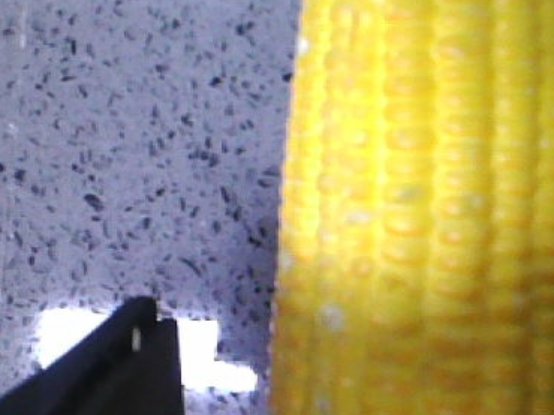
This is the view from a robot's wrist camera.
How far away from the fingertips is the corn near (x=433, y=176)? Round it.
3 cm
